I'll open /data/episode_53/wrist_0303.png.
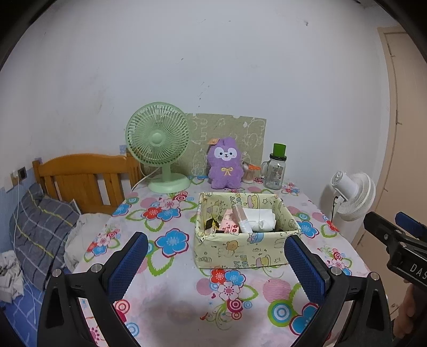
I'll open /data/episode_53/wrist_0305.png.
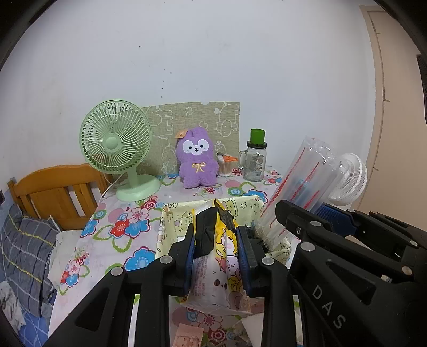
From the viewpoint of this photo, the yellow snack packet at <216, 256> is 79 mm away.
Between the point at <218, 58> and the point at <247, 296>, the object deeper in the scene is the point at <218, 58>.
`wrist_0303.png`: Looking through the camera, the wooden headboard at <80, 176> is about 685 mm away.
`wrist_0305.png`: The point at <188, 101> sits 551 mm from the camera.
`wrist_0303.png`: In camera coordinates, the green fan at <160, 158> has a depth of 504 mm.
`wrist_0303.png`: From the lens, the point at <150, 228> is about 399 mm away.
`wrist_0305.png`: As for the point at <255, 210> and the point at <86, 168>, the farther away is the point at <86, 168>.
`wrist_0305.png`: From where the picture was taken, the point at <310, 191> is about 100 mm away.
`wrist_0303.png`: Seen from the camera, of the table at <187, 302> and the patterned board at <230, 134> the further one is the patterned board.
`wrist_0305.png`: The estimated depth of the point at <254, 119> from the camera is 628 mm.
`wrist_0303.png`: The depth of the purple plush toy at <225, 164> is 626 mm.
